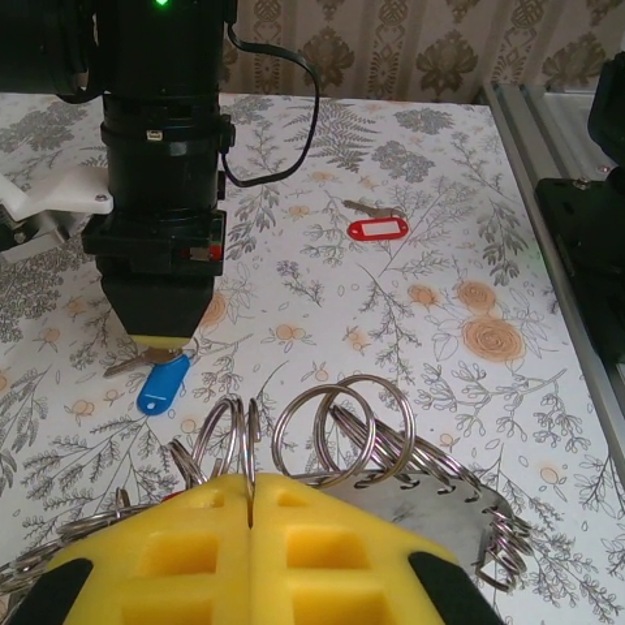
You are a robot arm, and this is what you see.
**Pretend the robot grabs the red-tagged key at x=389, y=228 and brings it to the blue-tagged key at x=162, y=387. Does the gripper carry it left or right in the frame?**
left

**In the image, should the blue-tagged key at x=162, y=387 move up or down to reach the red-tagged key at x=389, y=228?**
up

